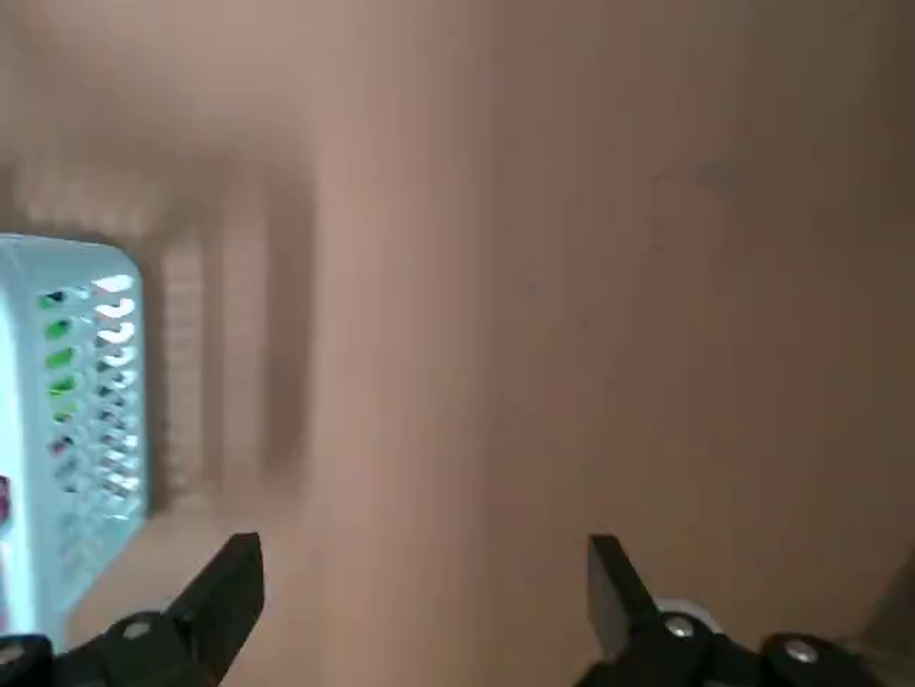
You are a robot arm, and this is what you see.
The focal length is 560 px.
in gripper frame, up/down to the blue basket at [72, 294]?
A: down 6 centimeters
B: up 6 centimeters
B
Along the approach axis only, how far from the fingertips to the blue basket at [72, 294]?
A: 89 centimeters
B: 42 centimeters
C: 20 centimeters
C
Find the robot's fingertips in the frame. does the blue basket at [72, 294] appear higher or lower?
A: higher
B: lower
A
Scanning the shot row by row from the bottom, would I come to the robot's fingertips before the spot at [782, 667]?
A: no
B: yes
A
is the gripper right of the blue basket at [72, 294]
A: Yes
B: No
A
